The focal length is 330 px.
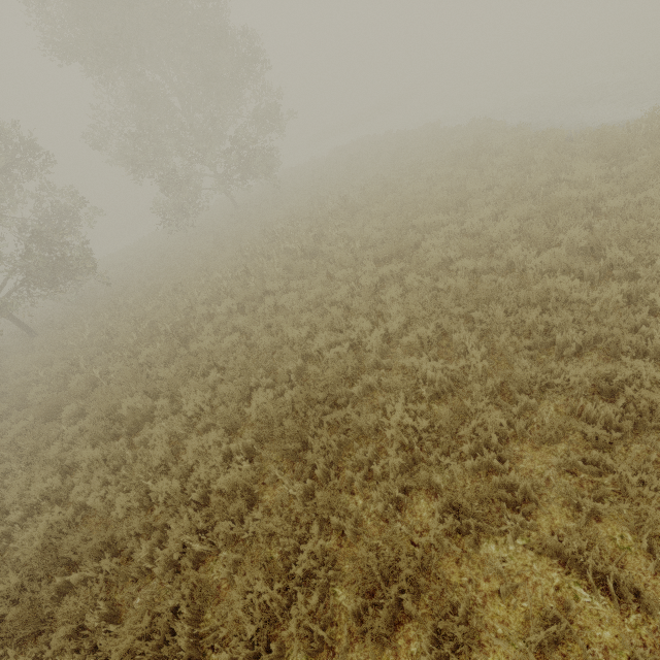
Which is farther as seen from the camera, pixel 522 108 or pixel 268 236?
pixel 522 108

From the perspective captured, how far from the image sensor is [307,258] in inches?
443

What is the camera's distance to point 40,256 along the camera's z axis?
14719 millimetres

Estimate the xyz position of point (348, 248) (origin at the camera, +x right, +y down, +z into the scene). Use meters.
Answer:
(0.58, -2.61, 10.52)

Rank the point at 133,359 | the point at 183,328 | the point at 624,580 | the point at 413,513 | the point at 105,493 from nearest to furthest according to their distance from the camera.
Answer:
the point at 624,580 → the point at 413,513 → the point at 105,493 → the point at 133,359 → the point at 183,328

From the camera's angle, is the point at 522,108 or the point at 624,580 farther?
the point at 522,108

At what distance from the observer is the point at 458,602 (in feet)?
9.85

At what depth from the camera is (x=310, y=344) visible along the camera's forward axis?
7.03 metres

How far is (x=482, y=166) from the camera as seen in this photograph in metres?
12.1

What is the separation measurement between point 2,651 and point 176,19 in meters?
24.2

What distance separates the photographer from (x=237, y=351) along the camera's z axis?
7.92 meters

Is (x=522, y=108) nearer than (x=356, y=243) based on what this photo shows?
No

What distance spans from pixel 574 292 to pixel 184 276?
13795 millimetres

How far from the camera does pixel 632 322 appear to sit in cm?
451

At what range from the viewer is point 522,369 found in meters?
4.80

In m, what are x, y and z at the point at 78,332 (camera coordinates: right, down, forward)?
(-10.42, 0.11, 13.69)

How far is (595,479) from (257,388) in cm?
551

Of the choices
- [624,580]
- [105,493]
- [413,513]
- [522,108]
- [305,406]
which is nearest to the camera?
[624,580]

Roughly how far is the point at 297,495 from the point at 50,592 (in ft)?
12.7

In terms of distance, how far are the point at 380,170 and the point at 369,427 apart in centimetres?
1591

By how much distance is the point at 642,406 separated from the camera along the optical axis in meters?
3.60
